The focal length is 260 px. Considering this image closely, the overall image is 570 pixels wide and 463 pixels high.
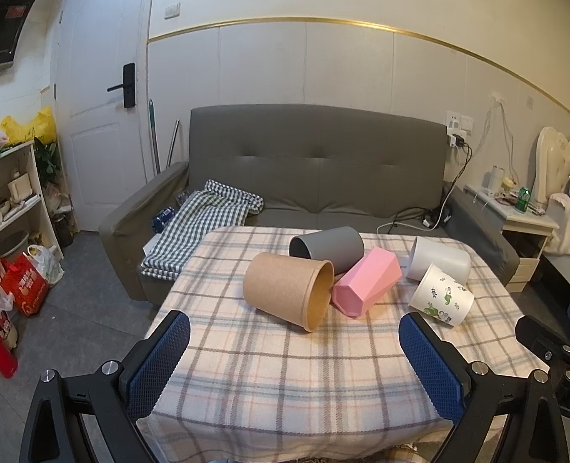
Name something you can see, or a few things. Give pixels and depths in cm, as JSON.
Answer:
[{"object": "table", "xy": [303, 372], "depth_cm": 24.6}]

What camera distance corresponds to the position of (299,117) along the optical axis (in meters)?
0.984

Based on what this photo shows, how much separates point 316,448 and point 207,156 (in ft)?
3.633

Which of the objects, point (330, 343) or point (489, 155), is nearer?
point (330, 343)

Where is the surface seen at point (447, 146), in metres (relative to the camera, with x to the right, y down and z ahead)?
(0.783, -0.424, 1.015)

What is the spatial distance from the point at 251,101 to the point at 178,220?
621 mm

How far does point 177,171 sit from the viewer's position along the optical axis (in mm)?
1074

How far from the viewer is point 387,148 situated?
0.975 m

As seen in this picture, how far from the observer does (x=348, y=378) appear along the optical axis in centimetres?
23.7

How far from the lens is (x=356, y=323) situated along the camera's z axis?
1.015 ft

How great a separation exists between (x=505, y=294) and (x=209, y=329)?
0.501m

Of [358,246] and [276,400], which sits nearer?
[276,400]

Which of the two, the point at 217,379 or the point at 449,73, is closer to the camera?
the point at 217,379

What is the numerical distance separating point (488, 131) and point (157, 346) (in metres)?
1.512

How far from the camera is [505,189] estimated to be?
3.292 ft

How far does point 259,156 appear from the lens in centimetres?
105.1

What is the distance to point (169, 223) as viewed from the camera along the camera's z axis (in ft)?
2.754

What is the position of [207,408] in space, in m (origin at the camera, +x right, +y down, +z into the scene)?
(-0.078, 0.173, 0.201)
